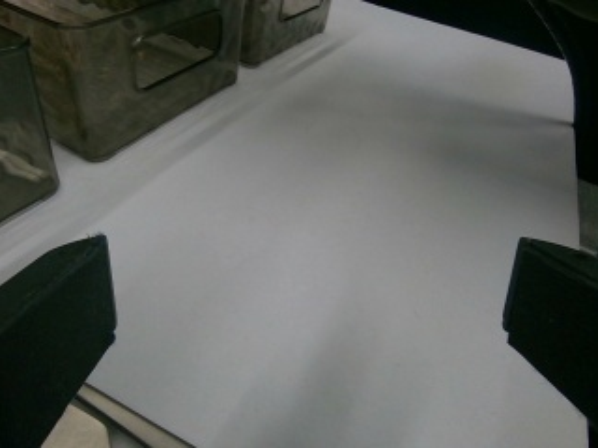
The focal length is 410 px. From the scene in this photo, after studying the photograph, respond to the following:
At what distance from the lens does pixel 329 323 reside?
0.600 ft

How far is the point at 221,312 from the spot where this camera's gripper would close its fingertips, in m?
0.078

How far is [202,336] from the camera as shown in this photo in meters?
0.166

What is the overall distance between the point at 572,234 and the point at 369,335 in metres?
0.168

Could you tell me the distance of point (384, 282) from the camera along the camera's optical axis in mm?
206

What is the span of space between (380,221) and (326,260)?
1.93 inches

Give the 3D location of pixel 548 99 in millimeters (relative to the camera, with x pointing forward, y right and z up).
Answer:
(412, 244, 122)

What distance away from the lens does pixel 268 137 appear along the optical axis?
280 mm

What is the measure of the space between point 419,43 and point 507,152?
0.206 m

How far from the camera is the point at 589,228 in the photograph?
4.233 feet

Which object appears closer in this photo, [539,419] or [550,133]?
[539,419]

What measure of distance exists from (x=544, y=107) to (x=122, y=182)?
0.385 m

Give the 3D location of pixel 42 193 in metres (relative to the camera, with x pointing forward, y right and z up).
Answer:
(0.196, -0.130, 0.016)

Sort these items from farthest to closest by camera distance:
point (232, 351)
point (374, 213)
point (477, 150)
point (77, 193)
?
1. point (477, 150)
2. point (374, 213)
3. point (77, 193)
4. point (232, 351)

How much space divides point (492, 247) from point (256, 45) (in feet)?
0.783

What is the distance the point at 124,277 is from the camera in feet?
0.586

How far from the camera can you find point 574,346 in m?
0.075

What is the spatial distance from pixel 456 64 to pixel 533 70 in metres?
0.097

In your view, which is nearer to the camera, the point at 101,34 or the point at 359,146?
the point at 101,34

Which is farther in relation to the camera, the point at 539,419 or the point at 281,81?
the point at 281,81

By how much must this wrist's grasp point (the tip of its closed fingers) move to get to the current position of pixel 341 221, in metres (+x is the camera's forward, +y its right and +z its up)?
(0.119, 0.021, 0.009)

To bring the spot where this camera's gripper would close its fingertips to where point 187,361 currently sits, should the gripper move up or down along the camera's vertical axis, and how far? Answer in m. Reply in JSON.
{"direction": "down", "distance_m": 0.047}

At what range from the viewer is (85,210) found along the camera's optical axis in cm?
20.3

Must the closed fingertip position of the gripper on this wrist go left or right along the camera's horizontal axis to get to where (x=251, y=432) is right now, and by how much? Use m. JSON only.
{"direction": "left", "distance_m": 0.019}

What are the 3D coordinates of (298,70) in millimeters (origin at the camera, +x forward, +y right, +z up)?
(365, -1, 138)

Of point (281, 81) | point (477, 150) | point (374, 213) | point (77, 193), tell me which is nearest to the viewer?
point (77, 193)

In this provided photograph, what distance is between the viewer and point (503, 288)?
21.9 cm
